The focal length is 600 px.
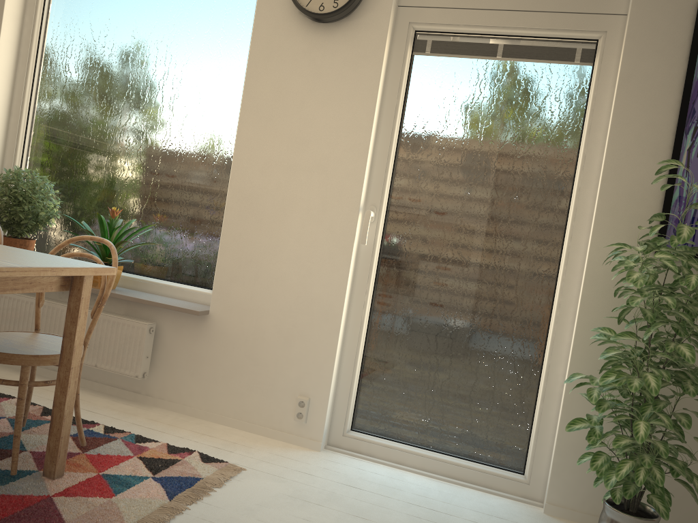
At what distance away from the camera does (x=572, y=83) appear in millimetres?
2581

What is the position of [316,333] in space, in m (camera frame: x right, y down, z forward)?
(-0.15, 0.35, 2.78)

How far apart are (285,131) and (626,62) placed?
1.48 meters

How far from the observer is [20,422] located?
2053 mm

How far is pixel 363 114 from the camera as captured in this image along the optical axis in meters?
2.73

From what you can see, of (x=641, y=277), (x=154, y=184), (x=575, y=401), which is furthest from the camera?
(x=154, y=184)

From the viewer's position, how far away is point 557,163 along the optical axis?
102 inches

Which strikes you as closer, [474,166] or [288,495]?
[288,495]

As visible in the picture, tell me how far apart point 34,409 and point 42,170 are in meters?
1.47

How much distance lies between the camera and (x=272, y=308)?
112 inches

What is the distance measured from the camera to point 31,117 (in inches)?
138

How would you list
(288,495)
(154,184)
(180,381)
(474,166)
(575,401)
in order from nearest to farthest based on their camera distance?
(288,495), (575,401), (474,166), (180,381), (154,184)

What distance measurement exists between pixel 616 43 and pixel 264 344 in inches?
79.4

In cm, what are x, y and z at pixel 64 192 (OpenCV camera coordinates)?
(-161, -37, 343)

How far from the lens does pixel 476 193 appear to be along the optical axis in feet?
8.83

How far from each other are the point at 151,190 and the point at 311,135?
40.1 inches

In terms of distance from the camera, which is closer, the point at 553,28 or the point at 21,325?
the point at 553,28

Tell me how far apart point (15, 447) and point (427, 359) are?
1.65 metres

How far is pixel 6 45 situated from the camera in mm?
3414

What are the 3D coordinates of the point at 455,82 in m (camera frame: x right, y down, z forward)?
(0.48, -0.79, 2.73)

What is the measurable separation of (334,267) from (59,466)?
1331 millimetres

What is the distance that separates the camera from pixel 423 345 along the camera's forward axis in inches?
108

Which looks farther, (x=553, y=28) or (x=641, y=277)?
(x=553, y=28)
